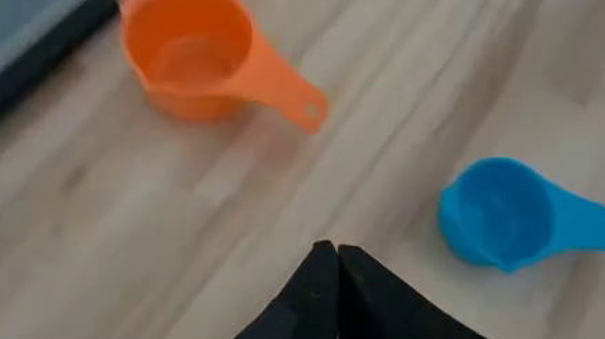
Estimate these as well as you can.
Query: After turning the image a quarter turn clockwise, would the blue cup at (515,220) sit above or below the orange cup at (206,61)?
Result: below
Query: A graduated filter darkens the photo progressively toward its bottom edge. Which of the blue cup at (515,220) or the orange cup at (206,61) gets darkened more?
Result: the blue cup
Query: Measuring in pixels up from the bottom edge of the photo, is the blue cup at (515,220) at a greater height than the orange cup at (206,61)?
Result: no
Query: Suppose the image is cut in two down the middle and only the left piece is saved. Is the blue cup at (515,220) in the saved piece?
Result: no
